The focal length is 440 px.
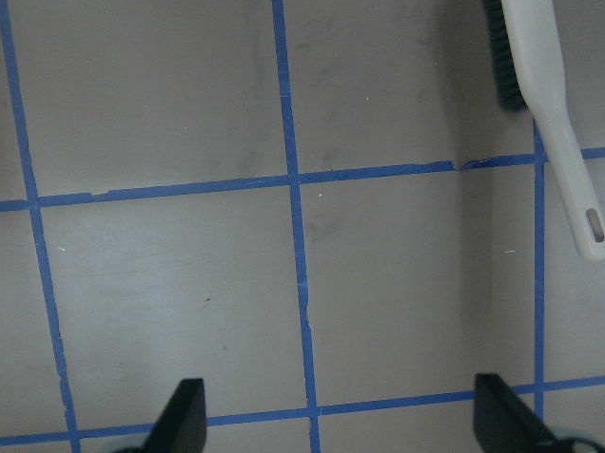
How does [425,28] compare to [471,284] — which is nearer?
[425,28]

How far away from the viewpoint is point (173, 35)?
0.40m

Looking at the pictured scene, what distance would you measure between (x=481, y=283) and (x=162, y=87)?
360 millimetres

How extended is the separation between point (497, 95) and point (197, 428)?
39.5cm

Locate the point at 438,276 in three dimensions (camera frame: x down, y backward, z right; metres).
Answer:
(0.050, -0.436, 0.135)

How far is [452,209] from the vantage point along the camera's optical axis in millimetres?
426

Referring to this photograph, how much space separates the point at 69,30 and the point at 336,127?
0.831 ft

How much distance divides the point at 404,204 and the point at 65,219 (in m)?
0.32

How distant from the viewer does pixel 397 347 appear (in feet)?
1.47

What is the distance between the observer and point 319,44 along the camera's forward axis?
0.40m

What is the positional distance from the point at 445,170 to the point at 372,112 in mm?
90

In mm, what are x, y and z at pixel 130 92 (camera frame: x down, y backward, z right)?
(-122, -401, -156)

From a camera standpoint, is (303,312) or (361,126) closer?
(361,126)

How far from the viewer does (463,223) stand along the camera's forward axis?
0.43 m

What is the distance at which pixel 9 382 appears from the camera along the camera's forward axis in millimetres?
441

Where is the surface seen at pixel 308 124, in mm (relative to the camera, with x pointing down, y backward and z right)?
(-95, -410, 6)

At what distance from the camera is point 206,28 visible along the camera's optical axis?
0.40m

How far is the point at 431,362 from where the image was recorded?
0.45 m

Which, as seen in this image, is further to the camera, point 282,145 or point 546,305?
point 546,305

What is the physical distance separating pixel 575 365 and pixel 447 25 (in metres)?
0.37

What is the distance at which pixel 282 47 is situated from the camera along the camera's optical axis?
0.40 metres
